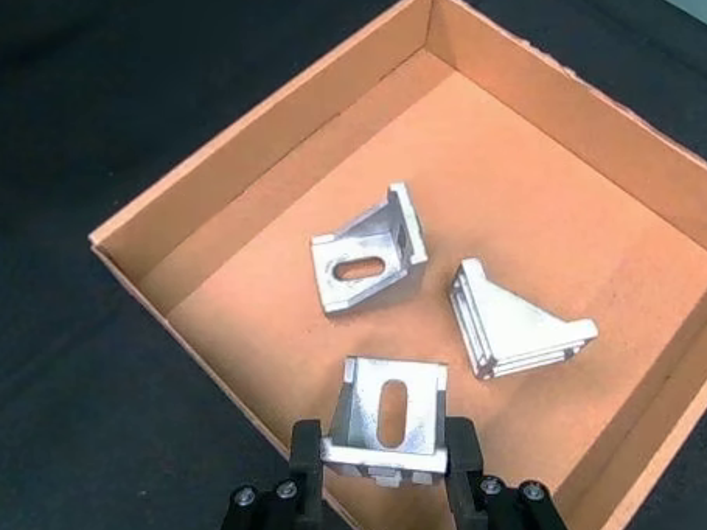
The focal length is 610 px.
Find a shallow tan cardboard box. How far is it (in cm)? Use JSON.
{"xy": [536, 177], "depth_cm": 29.0}
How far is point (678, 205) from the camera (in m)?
0.272
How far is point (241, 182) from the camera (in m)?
0.276
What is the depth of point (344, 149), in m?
0.295
